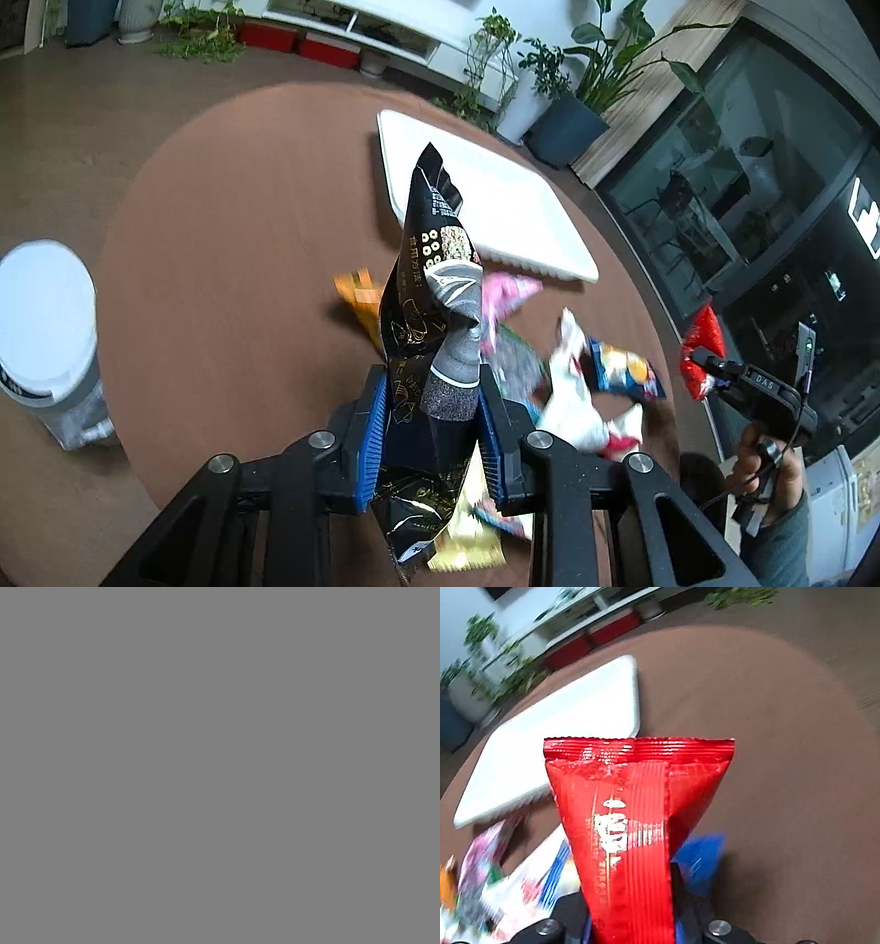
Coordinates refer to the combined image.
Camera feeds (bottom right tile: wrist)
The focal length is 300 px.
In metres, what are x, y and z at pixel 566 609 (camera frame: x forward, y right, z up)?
(1.679, -0.569, 1.023)

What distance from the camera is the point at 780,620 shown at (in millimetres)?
1227

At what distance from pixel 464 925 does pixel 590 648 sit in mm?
1990

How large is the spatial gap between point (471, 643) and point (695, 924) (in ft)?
7.671

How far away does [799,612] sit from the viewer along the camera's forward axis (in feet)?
3.964

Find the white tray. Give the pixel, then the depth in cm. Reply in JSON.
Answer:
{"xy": [535, 738], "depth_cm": 40.9}

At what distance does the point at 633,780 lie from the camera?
9.0 centimetres

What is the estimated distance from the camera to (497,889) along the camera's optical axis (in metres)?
0.222

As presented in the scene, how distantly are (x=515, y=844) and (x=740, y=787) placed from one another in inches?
9.29

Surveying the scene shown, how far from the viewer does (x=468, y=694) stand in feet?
6.242

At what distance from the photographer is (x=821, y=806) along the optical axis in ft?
0.577

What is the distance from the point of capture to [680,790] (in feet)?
0.300

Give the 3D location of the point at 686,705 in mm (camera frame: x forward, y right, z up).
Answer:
(307, 28, 62)

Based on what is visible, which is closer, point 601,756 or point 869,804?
point 601,756

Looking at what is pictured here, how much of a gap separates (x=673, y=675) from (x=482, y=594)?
7.104 ft

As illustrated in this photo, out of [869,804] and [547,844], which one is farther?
[547,844]

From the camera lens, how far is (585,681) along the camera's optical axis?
40.1 cm

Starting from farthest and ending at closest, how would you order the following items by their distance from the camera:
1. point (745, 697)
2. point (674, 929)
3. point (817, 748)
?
point (745, 697) > point (817, 748) > point (674, 929)

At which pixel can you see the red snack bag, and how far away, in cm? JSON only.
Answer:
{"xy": [638, 838], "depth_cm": 8.2}
